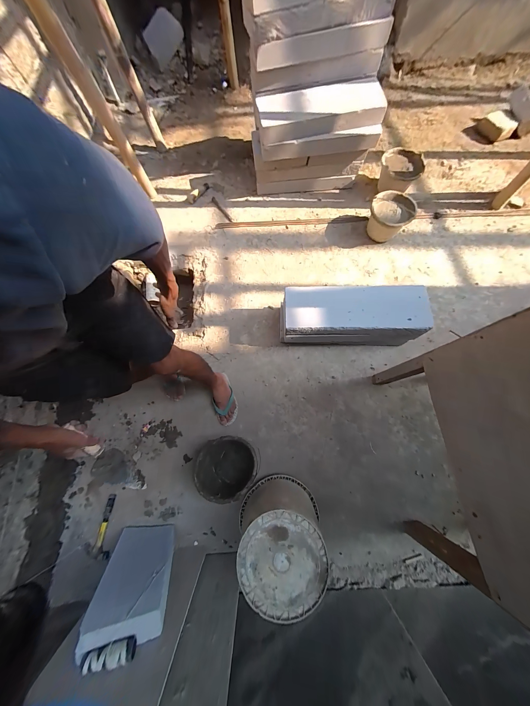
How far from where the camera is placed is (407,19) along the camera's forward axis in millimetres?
1544

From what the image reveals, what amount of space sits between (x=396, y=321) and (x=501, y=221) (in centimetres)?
115.1

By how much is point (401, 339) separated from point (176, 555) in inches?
52.23

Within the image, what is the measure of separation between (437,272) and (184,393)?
1.519 meters

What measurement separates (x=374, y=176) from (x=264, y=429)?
172.6cm

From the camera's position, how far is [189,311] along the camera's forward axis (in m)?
1.500

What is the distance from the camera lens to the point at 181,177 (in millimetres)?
1535

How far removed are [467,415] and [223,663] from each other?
84.8 cm

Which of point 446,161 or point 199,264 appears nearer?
point 199,264

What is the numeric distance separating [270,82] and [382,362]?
1495 millimetres

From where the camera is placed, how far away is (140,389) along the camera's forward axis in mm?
1104

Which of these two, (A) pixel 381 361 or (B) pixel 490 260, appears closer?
(A) pixel 381 361

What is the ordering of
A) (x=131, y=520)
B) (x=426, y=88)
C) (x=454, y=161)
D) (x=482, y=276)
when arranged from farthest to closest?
1. (x=426, y=88)
2. (x=454, y=161)
3. (x=482, y=276)
4. (x=131, y=520)

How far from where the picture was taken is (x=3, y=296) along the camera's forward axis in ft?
0.465

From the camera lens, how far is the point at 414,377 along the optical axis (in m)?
1.115

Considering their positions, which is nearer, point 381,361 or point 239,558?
point 239,558

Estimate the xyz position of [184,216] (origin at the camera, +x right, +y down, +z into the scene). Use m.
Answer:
(-0.519, -0.885, 1.451)

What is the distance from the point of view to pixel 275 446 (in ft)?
3.374

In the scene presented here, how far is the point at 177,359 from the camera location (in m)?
0.694

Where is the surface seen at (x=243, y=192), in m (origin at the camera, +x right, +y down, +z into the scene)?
(-0.139, -1.059, 1.479)

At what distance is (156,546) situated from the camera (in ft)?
2.684

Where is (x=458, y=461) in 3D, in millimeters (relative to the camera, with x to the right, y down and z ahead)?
(518, 290, 602)

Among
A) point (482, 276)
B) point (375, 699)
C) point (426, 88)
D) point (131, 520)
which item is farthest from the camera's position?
point (426, 88)
